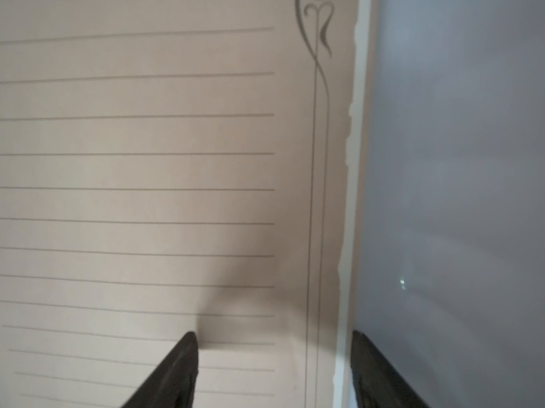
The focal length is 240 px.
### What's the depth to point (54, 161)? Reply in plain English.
I'd estimate 8.7 cm.

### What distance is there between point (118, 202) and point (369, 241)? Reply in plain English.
Approximately 9.3 cm.

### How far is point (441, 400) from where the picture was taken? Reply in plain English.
Roughly 9.7 cm.

